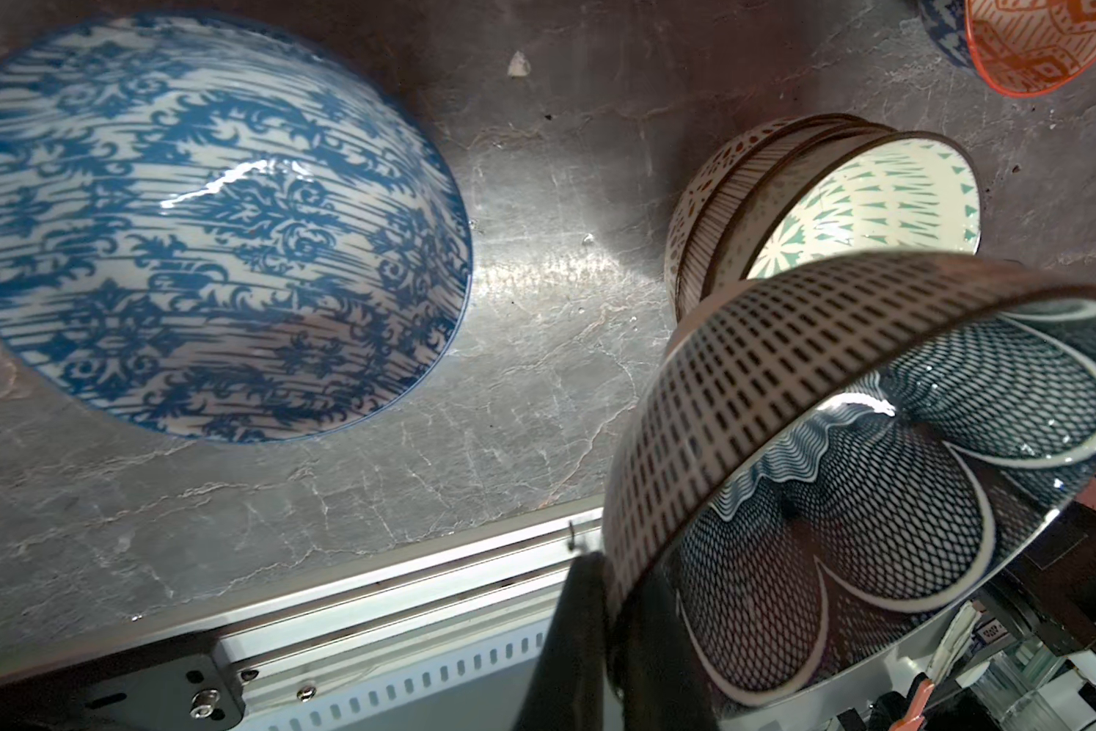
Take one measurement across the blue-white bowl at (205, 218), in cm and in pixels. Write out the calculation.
Physical size ~ 11.4 cm
Edges: (192, 436), (219, 17)
Apparent size = sqrt((219 - 192)**2 + (436 - 17)**2) = 420 px
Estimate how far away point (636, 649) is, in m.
0.070
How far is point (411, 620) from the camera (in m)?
0.302
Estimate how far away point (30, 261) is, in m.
0.128
